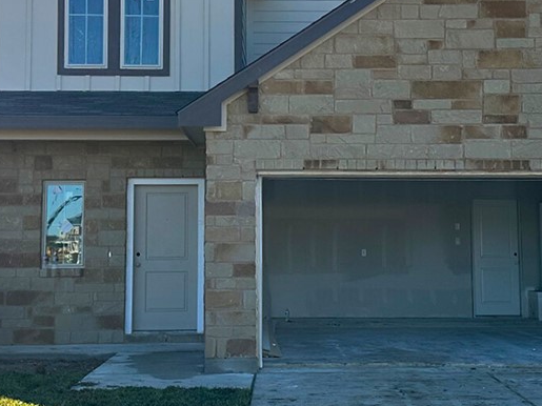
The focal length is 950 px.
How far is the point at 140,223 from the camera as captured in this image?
12459 mm

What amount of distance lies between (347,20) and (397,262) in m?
6.39

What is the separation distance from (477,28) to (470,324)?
6.19 m

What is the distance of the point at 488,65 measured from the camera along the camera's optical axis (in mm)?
9883

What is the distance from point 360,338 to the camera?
42.2 ft

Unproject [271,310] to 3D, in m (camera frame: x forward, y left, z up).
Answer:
(14.84, 0.00, -1.67)

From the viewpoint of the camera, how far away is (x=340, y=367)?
10.3m

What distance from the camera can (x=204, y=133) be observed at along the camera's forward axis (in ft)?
33.1

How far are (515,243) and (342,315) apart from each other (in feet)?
10.00

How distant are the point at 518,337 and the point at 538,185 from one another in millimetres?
3440

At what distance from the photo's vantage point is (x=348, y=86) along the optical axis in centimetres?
983

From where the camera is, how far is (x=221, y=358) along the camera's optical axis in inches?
386

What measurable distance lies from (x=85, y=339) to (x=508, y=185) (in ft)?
23.9

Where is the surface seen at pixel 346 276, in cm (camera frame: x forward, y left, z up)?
(1531, -122, -117)

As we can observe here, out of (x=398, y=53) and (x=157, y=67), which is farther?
(x=157, y=67)

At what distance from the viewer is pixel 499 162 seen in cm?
985

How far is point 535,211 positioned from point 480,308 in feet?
6.10

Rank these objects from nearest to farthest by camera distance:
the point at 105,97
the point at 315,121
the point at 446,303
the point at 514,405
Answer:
the point at 514,405 → the point at 315,121 → the point at 105,97 → the point at 446,303

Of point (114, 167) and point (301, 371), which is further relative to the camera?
point (114, 167)

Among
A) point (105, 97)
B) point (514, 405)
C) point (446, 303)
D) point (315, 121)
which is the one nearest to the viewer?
point (514, 405)

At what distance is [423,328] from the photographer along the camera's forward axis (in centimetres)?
1431

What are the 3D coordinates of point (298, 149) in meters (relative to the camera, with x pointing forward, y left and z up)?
(9.84, -0.28, 0.56)

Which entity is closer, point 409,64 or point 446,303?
point 409,64
